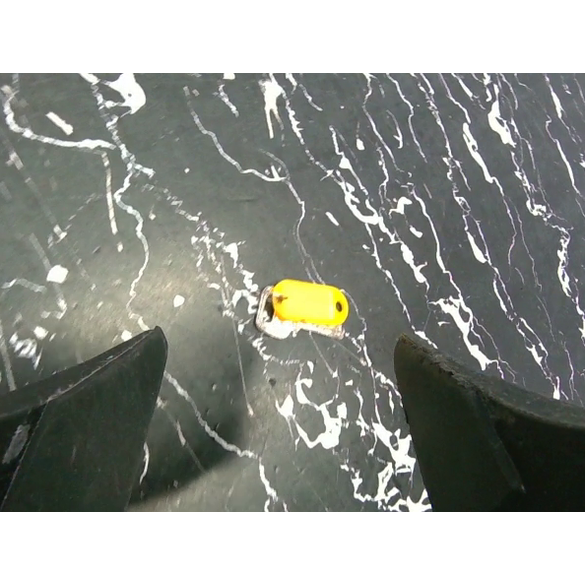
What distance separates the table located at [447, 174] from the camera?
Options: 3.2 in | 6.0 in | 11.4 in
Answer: 11.4 in
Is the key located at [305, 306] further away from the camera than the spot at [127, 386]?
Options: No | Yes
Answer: Yes
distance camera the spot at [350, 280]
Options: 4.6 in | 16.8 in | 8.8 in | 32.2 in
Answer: 8.8 in
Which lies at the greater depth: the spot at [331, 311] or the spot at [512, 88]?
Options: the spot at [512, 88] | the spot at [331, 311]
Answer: the spot at [512, 88]
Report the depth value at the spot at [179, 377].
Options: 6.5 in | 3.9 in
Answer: 6.5 in
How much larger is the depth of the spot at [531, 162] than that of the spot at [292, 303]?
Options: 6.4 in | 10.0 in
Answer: 6.4 in
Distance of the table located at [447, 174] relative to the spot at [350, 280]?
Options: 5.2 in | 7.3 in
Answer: 5.2 in
